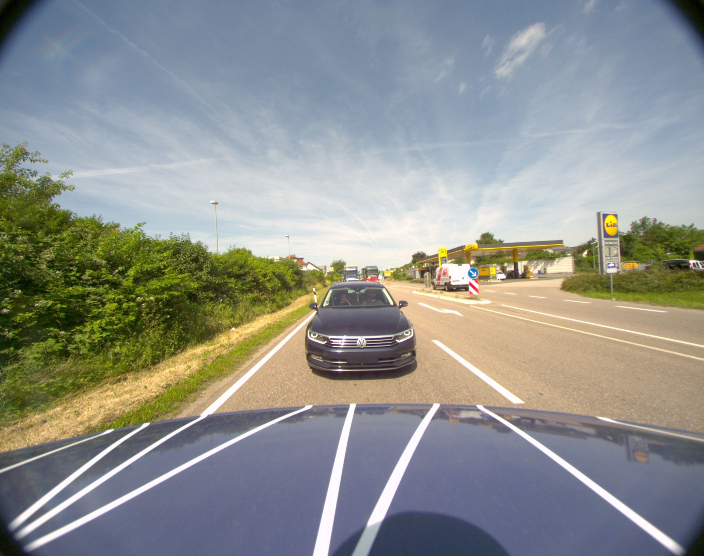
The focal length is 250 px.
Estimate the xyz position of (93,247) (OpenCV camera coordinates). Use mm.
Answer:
(-7492, -964, 7126)

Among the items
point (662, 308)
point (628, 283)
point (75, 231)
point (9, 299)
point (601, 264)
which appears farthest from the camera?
point (601, 264)

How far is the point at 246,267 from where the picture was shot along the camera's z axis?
611 inches

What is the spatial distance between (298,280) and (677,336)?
77.4ft

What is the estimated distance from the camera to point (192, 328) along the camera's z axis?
806 cm

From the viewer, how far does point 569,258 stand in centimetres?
4923

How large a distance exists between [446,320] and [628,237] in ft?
228

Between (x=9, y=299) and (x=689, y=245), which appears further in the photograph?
(x=689, y=245)

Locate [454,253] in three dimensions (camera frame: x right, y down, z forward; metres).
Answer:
(17.40, -4.77, 42.67)

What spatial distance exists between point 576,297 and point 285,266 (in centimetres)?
2349

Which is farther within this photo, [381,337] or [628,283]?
[628,283]

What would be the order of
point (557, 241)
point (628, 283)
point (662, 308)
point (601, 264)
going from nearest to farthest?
point (662, 308) → point (628, 283) → point (601, 264) → point (557, 241)

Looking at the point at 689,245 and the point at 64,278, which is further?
the point at 689,245

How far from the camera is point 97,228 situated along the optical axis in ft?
26.2

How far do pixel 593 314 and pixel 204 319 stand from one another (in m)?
15.2

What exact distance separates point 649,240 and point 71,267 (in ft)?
291

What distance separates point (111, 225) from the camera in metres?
8.54

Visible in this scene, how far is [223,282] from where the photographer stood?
41.2 feet

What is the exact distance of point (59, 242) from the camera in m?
6.39

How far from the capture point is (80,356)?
16.8ft

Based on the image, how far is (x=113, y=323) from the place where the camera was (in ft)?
19.3

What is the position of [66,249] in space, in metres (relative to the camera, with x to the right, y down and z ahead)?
(-6.58, -0.72, 5.67)

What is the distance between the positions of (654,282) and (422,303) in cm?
1224
